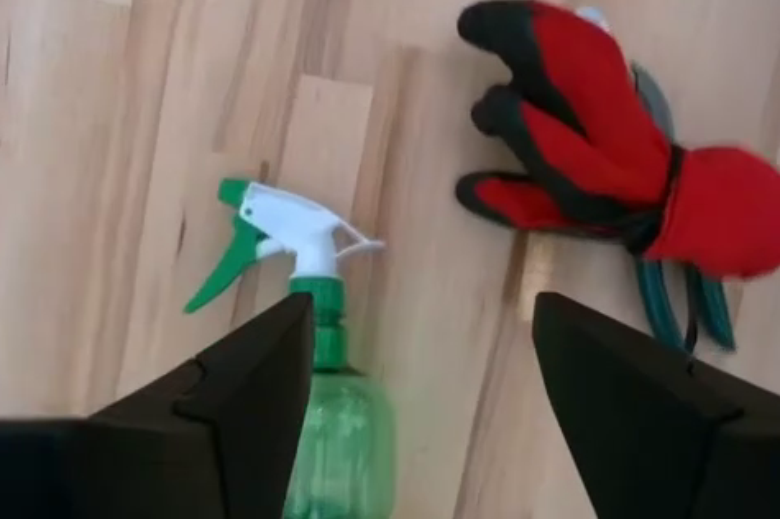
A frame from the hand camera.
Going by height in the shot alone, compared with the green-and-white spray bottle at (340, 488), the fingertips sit higher.
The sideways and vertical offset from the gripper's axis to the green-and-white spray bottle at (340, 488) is 2.8 cm left and 13.6 cm down.
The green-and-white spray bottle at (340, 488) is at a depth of 23.8 cm.
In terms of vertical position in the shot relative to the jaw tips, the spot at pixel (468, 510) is further down.
